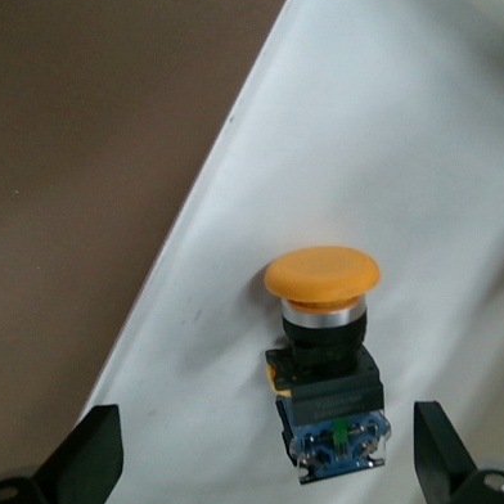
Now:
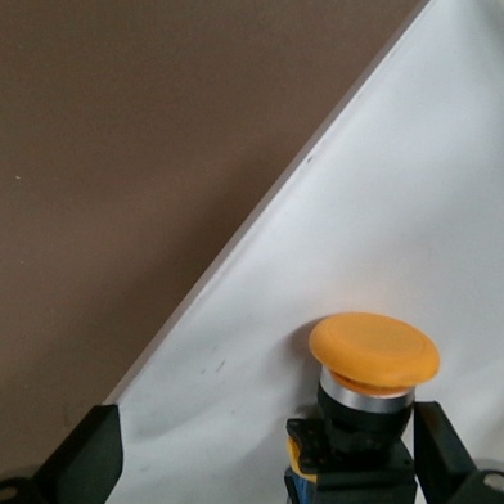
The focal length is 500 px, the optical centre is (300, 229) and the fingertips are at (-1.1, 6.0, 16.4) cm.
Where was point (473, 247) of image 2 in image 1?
[407, 170]
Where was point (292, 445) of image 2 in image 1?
[270, 371]
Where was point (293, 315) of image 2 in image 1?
[250, 263]
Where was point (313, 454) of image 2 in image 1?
[286, 374]
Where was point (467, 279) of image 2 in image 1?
[407, 200]
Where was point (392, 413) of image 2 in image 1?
[347, 324]
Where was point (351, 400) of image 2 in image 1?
[310, 321]
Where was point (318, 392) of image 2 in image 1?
[283, 324]
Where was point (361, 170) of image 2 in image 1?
[285, 119]
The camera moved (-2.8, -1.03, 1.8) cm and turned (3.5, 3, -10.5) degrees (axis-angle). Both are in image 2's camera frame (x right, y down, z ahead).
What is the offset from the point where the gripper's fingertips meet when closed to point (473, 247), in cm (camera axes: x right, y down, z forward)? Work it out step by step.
Match in image 1: (407, 170)
Lens distortion: small
Without the rotation = (407, 170) rotated by (-3.5, -3, 10.5) degrees = (386, 219)
Disparity in x = 386 - 473 = -87 px
Pixels from centre = 386 - 300 = 86 px
Depth = (focal length × move right - pixels from centre × move ahead) / disparity = (500 × (-2.8) - 86 × 1.8) / (-87) = (-1400 - 154.8) / (-87) = -1554.8 / (-87) = 17.9 cm
Right of the camera = (x - centre x) × depth / focal length = (473 - 300) × 17.9 / 500 = 6.2 cm
Down from the camera = (y - centre y) × depth / focal length = (247 - 229) × 17.9 / 500 = 0.6 cm
Offset = (right, down, depth) - fingertips = (6.2, 0.6, 17.9) - (-1.1, 6.0, 16.4) = (7.3, -5.4, 1.5) cm
Is that point where the fingertips would close? no
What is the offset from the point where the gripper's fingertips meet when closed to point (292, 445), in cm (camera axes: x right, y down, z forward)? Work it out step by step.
Match in image 1: (270, 371)
Lens distortion: small
Without the rotation = (270, 371) rotated by (-3.5, -3, 10.5) degrees = (214, 395)
Disparity in x = 214 - 292 = -78 px
Pixels from centre = 214 - 300 = -86 px
Depth = (focal length × move right - pixels from centre × move ahead) / disparity = (500 × (-2.8) - (-86) × 1.8) / (-78) = (-1400 - (-154.8)) / (-78) = -1245.2 / (-78) = 16.0 cm
Right of the camera = (x - centre x) × depth / focal length = (292 - 300) × 16.0 / 500 = -0.3 cm
Down from the camera = (y - centre y) × depth / focal length = (445 - 229) × 16.0 / 500 = 6.9 cm
Offset = (right, down, depth) - fingertips = (-0.3, 6.9, 16.0) - (-1.1, 6.0, 16.4) = (0.8, 0.9, -0.4) cm
Is that point where the fingertips would close? yes
